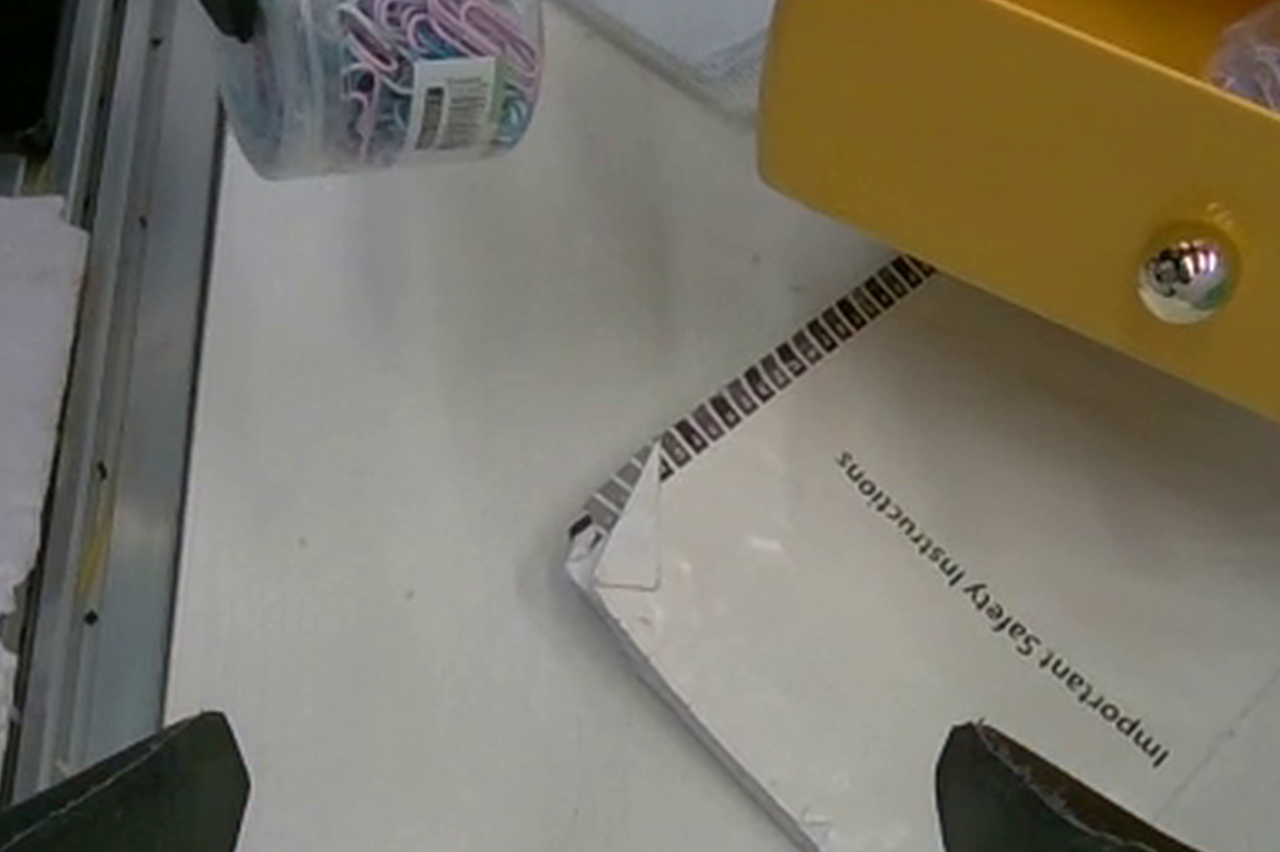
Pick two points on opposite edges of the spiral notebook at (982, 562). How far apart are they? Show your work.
Actual size ≈ 18.0 cm
Endpoints: (784, 348), (1185, 782)
Apparent size = √((1185 - 784)² + (782 - 348)²) = 591 px
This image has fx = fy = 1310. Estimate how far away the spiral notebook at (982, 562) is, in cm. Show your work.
Distance = focal length × actual size / apparent size = 1310 × 18.0 / 591 = 39.9 cm
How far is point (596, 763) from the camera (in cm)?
37.8
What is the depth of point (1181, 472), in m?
0.432
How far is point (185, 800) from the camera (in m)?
0.135
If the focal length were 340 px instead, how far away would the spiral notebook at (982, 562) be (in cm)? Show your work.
Distance = focal length × actual size / apparent size = 340 × 18.0 / 591 = 10.4 cm
